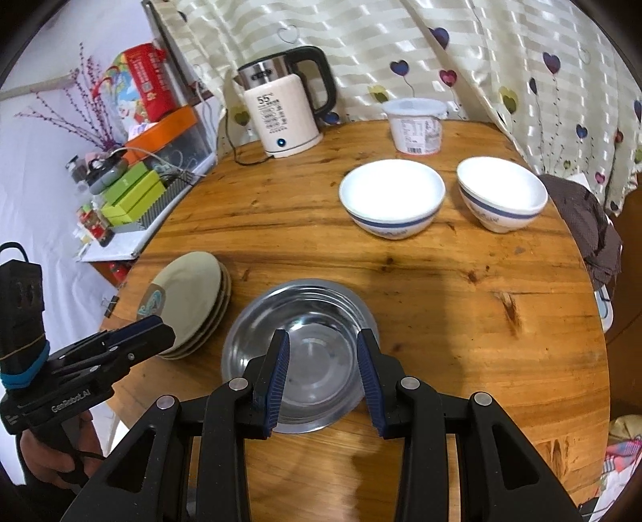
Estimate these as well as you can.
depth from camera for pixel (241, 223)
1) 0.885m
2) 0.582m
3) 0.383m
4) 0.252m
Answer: 3
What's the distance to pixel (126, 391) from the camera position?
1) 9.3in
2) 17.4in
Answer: 1
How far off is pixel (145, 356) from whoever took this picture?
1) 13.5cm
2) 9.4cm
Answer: 1
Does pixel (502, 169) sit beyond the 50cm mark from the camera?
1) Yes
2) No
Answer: 2
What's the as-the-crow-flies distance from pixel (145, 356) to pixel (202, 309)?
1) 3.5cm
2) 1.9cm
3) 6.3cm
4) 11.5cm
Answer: 4
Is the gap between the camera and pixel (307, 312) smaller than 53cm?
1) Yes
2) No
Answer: 1
